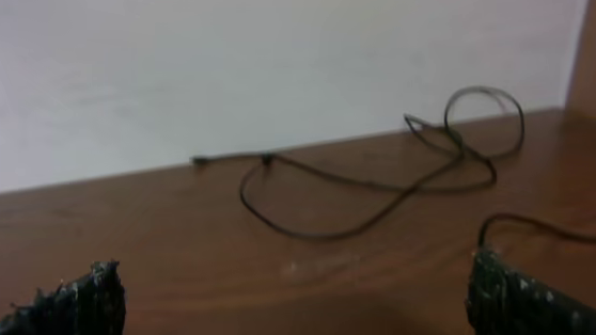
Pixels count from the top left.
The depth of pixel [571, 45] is 60 cm.
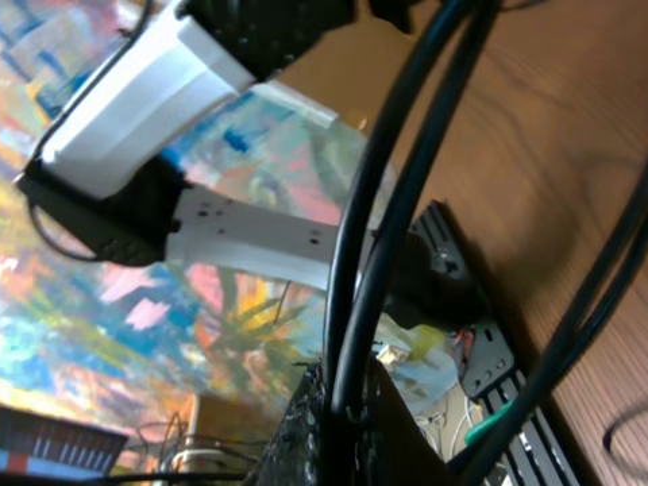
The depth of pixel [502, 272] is 51 cm.
